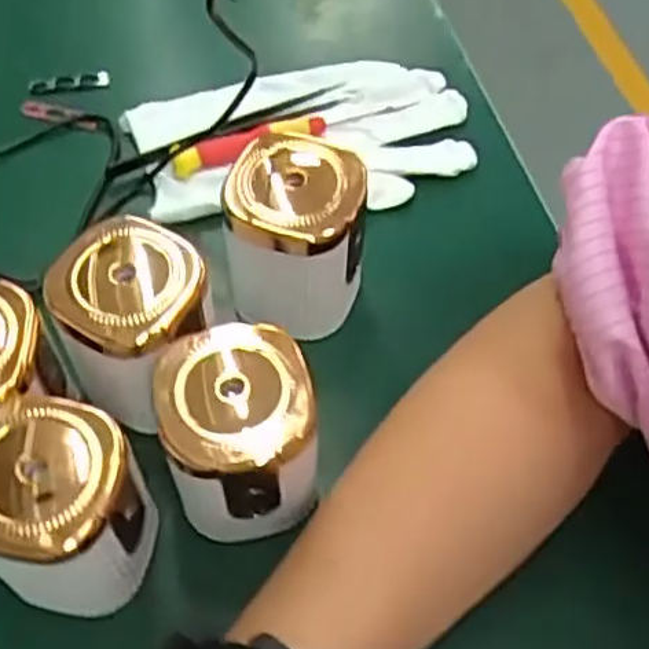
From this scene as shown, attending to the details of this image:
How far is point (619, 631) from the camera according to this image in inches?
13.00

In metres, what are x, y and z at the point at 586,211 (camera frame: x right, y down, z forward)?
(0.083, -0.036, 0.276)

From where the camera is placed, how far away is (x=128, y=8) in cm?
77.5

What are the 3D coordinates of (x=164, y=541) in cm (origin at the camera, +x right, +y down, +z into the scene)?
(-6.2, 8.4, 33.1)

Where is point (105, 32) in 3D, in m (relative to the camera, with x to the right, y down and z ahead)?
(-0.206, -0.274, 0.806)

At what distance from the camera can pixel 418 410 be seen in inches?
11.98

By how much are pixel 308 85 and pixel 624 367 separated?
0.873ft

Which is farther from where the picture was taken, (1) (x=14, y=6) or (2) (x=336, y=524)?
(1) (x=14, y=6)

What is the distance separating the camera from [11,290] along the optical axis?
311 millimetres

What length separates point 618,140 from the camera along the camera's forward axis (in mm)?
289

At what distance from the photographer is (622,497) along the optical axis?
359mm

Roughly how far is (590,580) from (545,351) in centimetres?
10.3

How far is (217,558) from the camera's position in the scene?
0.33m

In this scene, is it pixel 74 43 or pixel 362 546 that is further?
pixel 74 43

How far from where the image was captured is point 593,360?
0.906ft

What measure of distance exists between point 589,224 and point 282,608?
157 mm

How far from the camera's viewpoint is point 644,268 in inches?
10.51

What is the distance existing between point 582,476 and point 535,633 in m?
0.07

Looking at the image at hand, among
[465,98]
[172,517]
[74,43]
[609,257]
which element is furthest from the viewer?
[74,43]

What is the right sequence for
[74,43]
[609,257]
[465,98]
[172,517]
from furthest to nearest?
[74,43] > [465,98] > [172,517] > [609,257]

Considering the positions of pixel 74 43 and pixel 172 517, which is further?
pixel 74 43

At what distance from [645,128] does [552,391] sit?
93mm

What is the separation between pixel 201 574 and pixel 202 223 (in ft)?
0.57
